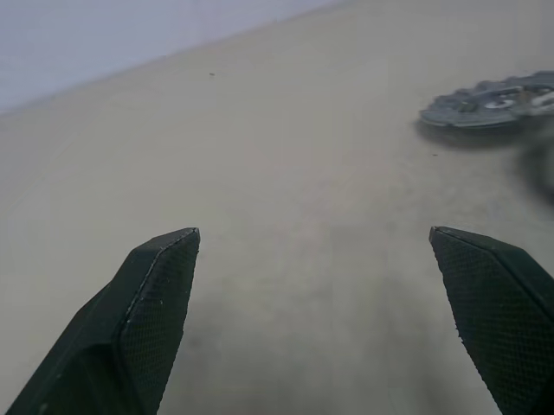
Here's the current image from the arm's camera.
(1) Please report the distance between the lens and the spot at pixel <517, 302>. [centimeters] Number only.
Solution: 6.5
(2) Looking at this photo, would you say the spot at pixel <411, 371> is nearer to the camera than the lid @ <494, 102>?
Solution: yes
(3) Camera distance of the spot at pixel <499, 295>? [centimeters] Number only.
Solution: 7.0
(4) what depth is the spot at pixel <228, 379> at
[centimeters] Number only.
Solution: 11.0
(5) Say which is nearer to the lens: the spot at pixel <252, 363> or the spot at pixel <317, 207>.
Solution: spot at pixel <252, 363>
